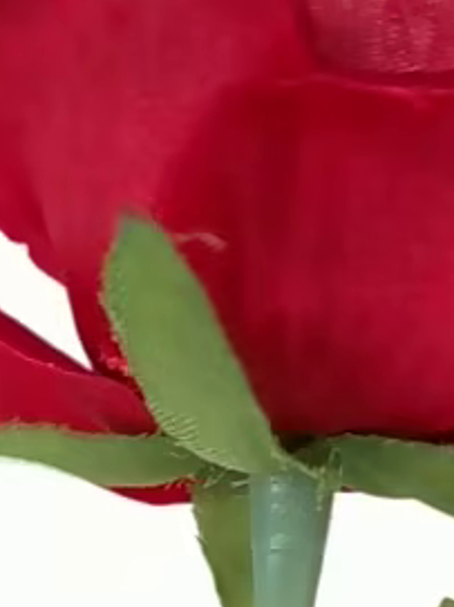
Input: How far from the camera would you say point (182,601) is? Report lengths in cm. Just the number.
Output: 20.9
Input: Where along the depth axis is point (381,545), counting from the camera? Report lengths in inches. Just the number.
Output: 8.0
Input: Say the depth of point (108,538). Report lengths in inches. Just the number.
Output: 8.4
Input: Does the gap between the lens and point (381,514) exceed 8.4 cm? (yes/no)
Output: Yes
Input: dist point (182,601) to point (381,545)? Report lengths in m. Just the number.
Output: 0.051
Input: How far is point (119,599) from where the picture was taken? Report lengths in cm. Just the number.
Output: 21.2
